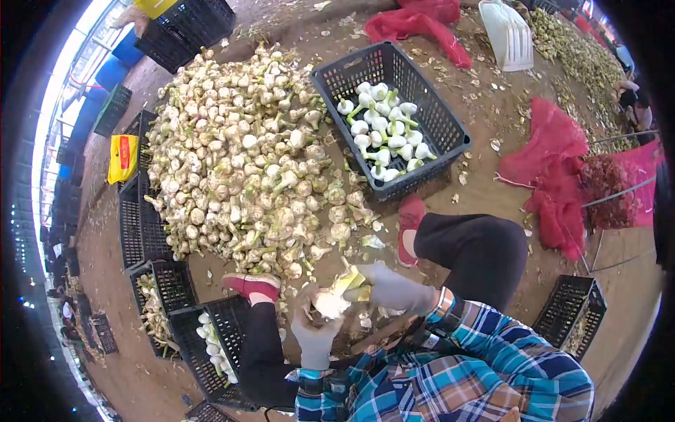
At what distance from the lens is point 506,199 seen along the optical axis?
26.04 inches

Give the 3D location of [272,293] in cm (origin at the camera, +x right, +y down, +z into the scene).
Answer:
(-24.9, 27.5, 71.0)

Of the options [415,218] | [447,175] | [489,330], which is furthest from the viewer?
[447,175]

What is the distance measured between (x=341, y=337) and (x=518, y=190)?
905 mm

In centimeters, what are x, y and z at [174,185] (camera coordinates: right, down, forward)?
(-66.3, -12.3, 66.3)

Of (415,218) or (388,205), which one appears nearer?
(415,218)

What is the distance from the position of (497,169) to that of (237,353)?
1193 mm

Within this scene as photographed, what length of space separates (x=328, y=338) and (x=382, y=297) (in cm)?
11.4

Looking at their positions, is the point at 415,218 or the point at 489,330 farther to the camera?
the point at 415,218

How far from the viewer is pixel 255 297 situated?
0.67 meters

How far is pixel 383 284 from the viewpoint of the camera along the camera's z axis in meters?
0.32

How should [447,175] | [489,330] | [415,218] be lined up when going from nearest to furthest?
[489,330] → [415,218] → [447,175]

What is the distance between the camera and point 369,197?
2.393 ft

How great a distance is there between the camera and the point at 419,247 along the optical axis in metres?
0.56

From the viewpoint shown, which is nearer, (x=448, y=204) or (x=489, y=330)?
(x=489, y=330)

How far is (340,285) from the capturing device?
333 mm

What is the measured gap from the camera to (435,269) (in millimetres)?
687

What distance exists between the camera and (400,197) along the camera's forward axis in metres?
0.71

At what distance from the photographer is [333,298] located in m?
0.33

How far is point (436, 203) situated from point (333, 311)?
554mm

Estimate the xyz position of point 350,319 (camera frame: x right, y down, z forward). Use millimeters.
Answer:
(29, 364, 705)

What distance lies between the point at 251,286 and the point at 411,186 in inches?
26.04

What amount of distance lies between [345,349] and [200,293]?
0.72 metres
